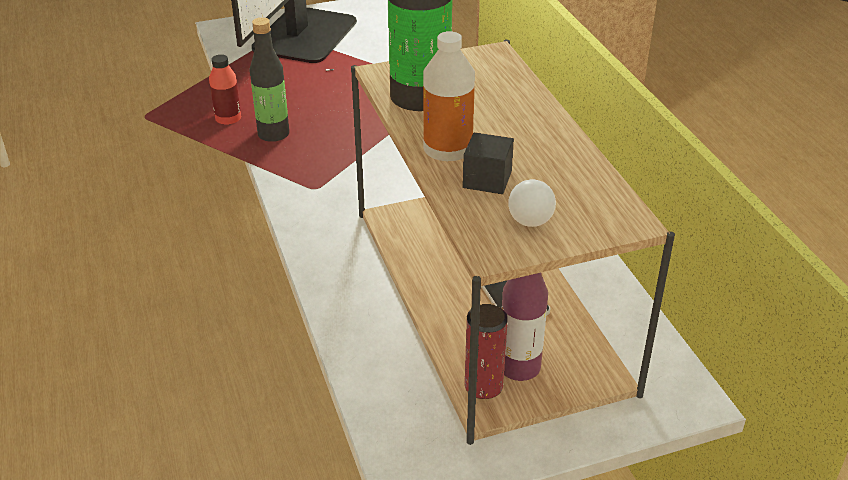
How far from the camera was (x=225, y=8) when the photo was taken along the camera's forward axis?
13.027ft

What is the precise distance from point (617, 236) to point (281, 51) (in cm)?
113.9

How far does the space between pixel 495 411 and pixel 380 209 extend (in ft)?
1.57

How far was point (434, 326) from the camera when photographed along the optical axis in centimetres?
147.9

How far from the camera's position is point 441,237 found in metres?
1.64

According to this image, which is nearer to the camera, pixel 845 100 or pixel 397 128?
pixel 397 128

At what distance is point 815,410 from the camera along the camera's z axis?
1510 mm

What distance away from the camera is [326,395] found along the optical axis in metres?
2.39

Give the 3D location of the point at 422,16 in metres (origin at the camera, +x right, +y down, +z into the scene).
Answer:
(-0.002, -0.296, 1.336)

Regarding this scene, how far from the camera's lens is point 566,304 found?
1.51m

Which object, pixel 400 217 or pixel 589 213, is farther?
pixel 400 217

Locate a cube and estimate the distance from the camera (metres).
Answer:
[488, 163], 1.249 metres

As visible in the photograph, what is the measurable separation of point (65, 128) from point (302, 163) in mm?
1766

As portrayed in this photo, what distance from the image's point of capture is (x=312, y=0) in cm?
402.3

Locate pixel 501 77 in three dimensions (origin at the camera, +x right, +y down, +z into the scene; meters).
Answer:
(0.115, -0.242, 1.501)

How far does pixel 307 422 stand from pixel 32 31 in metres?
2.28

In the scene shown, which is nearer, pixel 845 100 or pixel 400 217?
pixel 400 217

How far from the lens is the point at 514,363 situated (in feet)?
4.51
